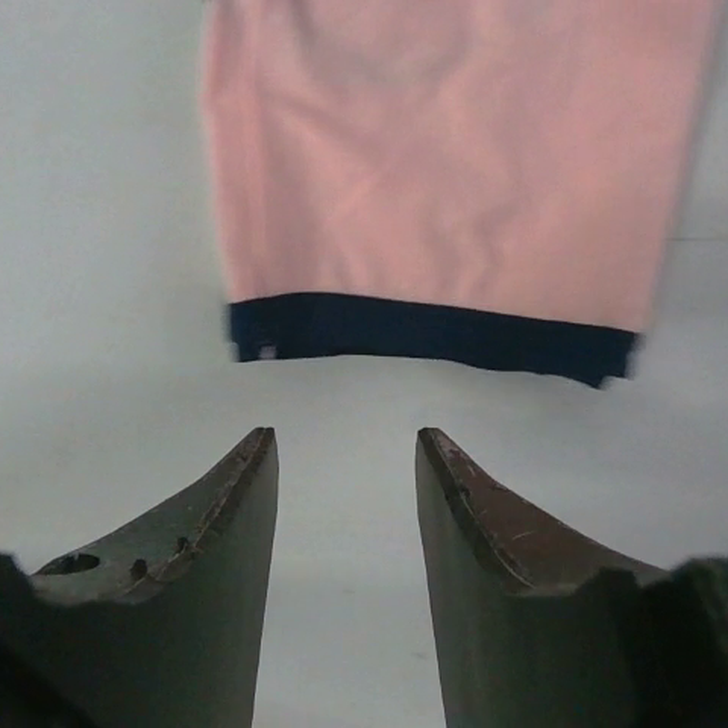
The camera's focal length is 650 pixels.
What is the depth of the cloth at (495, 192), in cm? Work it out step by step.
Real size: about 15.8 cm
Endpoints: (216, 192), (680, 192)
Size in the image = 680 - 216 = 464 px
Distance = focal length * real size / size in the image = 650 * 15.8 / 464 = 22.1 cm
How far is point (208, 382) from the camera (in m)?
0.208
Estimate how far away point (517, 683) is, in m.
0.062
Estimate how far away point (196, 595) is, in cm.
6.9
